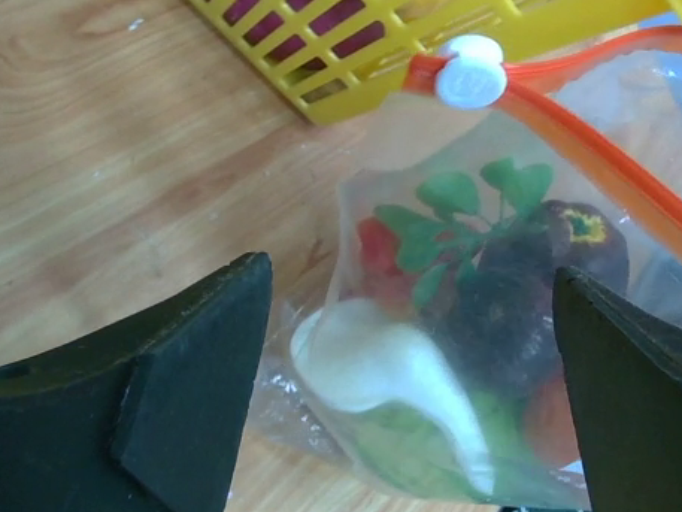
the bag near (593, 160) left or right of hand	right
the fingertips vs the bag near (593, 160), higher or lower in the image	lower
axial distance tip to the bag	1.3 cm
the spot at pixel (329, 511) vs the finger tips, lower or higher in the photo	lower
